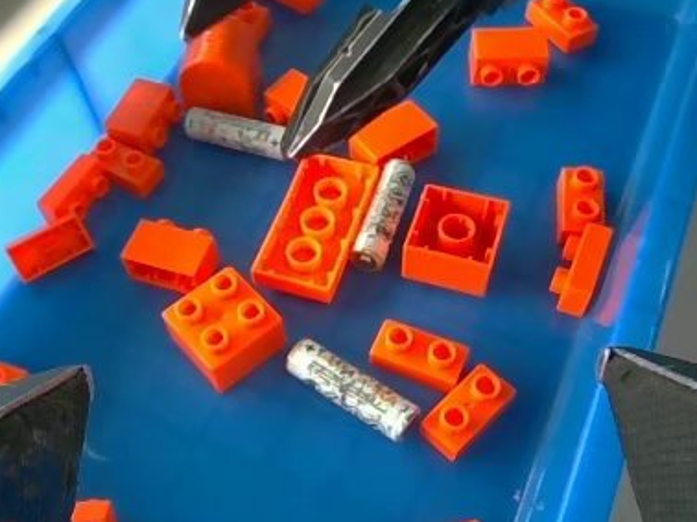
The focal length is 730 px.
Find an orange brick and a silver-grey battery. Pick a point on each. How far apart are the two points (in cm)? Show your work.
Orange brick: pixel (227, 329), depth ≈ 24.2 cm
Silver-grey battery: pixel (321, 367), depth ≈ 23.6 cm
Difference in the image plane ≈ 3.3 cm
Depth difference = 24.2 − 23.6 = 0.6 cm
Total distance = √(difference in the image plane² + depth difference²) = √(3.3² + 0.6²) = 3.4 cm
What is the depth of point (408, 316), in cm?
25.3
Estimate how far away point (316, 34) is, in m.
0.326
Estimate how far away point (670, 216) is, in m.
0.193
